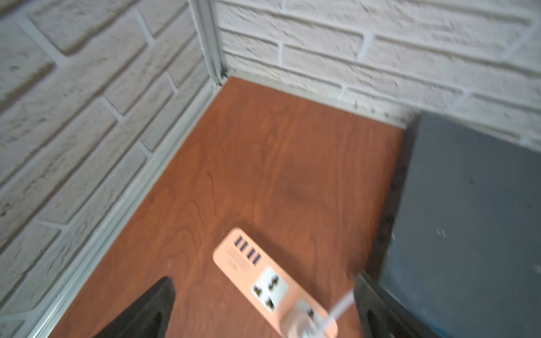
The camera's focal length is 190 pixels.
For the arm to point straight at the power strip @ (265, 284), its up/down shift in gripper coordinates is 0.120 m down.
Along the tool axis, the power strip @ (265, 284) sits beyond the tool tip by 0.082 m.
